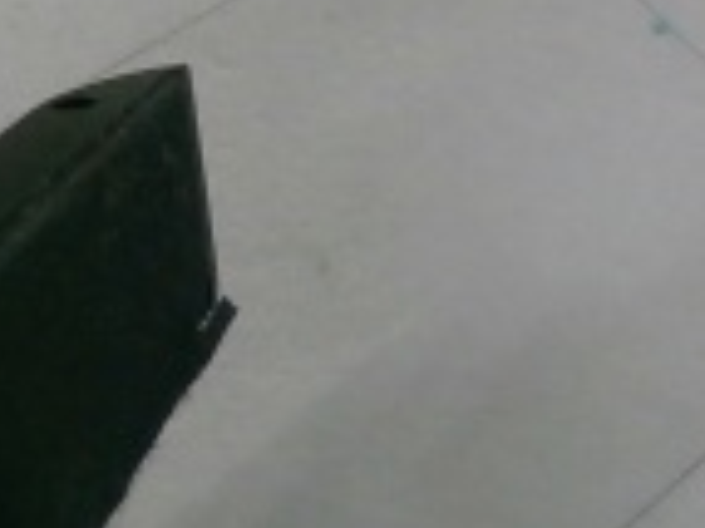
**What's the camera's distance to pixel (362,421)? No need to be exact. Use a full sentence.**
Pixel (362,421) is at a depth of 13 centimetres.

**What's the depth to pixel (41,76)? No need to be exact. Use a full sentence.**
Looking through the camera, pixel (41,76) is about 16 centimetres away.

**Depth reading at pixel (125,2)? No need to be exact. Use a full sentence.**
Pixel (125,2) is at a depth of 16 centimetres.

**What is the depth value of pixel (554,239)? No need to be exact. Use a full sentence.**
The image puts pixel (554,239) at a depth of 14 centimetres.

**Are the camera and pixel (91,481) more than 4 centimetres apart?**
Yes

**how far is it pixel (91,481) to pixel (125,2)
No need to be exact. Use a full sentence.**
Measured point to point, pixel (91,481) and pixel (125,2) are 10 centimetres apart.

**Tell me how far into the scene pixel (470,96) sits, measured from the camera. No need to be exact. Use a full sentence.**
The camera sees pixel (470,96) at a depth of 15 centimetres.

